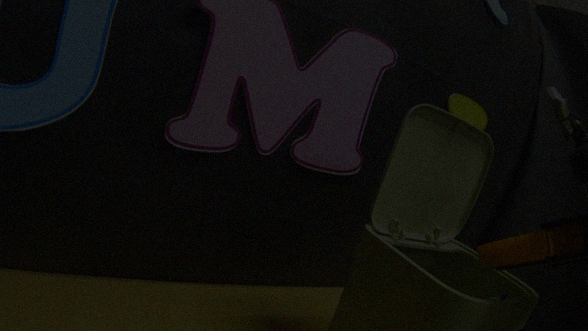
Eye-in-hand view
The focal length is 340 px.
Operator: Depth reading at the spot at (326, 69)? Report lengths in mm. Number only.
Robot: 557
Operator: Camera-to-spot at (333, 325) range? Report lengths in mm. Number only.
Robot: 427
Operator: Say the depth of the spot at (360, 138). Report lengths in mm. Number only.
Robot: 617
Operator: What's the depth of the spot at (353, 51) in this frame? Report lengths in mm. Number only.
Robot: 564
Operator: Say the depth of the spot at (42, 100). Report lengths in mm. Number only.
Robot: 375
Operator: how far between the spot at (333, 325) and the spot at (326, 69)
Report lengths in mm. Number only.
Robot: 450
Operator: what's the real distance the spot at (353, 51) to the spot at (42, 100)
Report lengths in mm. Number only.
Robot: 492
